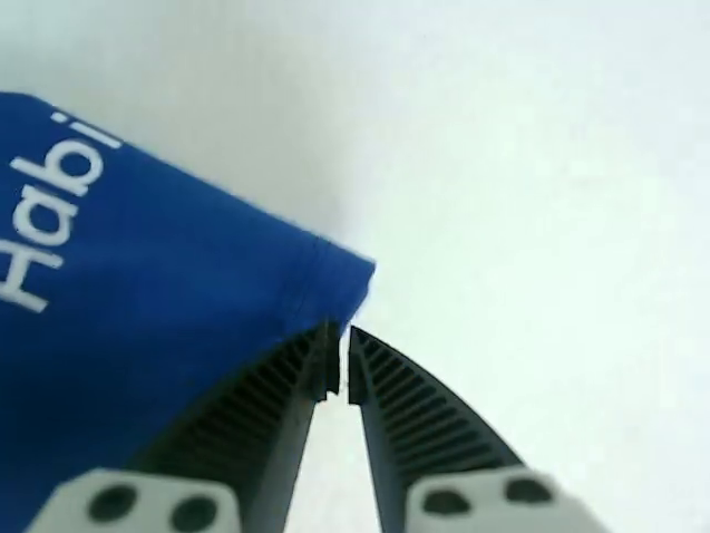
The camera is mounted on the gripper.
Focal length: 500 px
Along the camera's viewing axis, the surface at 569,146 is 17 cm out.
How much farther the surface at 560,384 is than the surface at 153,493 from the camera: 10 cm.
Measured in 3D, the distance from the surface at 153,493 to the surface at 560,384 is 15 cm.
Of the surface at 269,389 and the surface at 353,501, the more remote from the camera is the surface at 353,501.
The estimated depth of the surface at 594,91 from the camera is 17 cm.
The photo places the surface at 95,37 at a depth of 16 cm.
